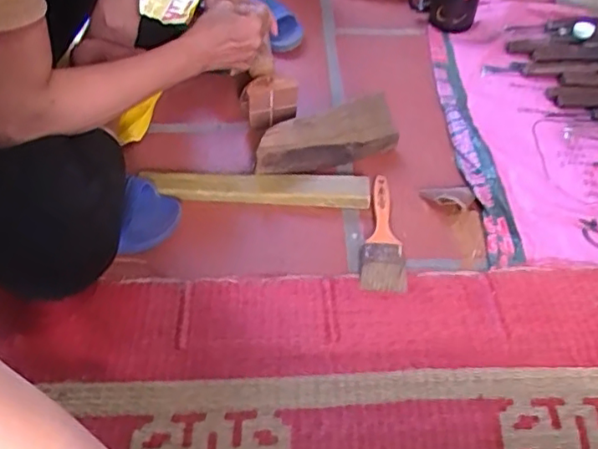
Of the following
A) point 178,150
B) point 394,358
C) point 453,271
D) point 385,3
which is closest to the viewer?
point 394,358

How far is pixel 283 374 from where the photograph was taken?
580 mm

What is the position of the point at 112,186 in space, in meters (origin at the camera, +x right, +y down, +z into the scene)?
(-0.184, -0.038, 0.591)

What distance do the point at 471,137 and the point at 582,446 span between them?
1.281 feet

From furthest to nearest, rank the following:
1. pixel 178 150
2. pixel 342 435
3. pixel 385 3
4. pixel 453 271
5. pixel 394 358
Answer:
pixel 385 3 > pixel 178 150 > pixel 453 271 > pixel 394 358 > pixel 342 435

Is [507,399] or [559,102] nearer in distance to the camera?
[507,399]

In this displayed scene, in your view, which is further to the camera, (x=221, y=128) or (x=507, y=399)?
(x=221, y=128)

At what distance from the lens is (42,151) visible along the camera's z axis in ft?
1.900

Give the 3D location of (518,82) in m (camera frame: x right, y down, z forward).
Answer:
(0.325, -0.210, 0.879)

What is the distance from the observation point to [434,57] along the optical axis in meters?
0.932

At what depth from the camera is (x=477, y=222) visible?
0.713m

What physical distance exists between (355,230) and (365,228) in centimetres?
1.3

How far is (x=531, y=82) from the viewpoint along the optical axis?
2.885 ft

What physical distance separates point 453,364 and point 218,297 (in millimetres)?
249

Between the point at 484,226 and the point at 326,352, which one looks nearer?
the point at 326,352

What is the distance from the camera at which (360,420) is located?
54.7cm

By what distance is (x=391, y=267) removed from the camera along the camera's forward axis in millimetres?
658

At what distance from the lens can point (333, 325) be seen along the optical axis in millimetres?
616

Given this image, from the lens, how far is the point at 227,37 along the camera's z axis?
69.0 centimetres

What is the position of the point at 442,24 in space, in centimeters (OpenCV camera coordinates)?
(21.7, -30.1, 89.9)

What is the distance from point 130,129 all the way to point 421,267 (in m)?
0.410

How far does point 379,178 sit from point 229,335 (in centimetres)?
27.6

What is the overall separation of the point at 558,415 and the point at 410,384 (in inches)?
5.33
